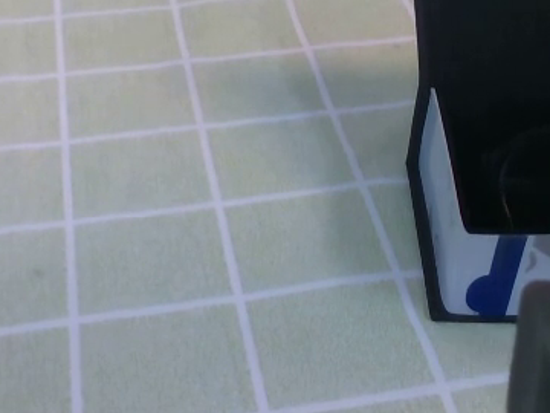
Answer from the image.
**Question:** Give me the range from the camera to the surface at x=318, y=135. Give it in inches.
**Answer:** 13.7in

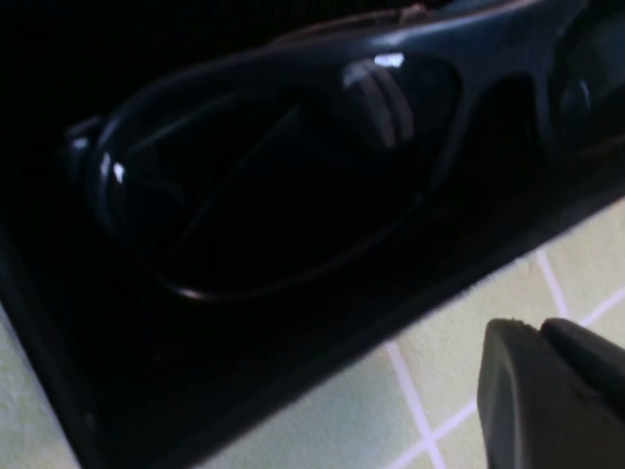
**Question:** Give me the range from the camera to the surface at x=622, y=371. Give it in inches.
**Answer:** 3.5in

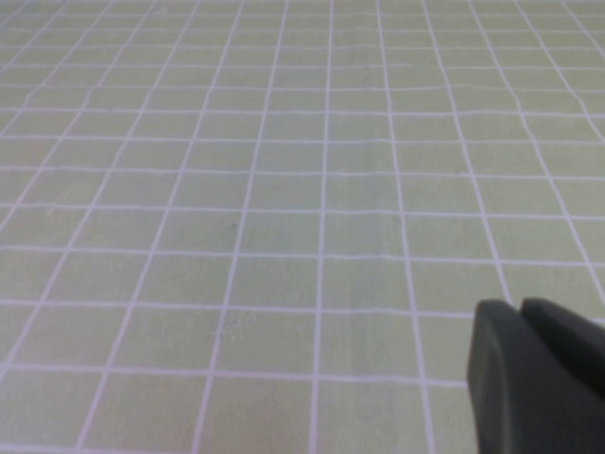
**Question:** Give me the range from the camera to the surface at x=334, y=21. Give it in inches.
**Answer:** 23.1in

